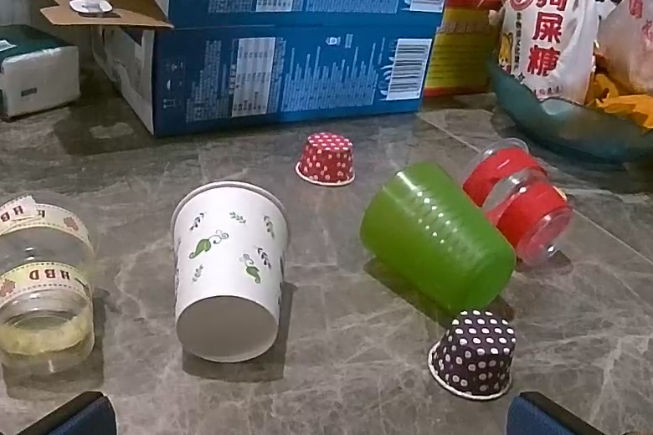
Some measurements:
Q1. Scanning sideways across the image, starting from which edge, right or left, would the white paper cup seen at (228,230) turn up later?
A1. Right

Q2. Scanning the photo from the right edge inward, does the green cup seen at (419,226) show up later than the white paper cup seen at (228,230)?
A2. No

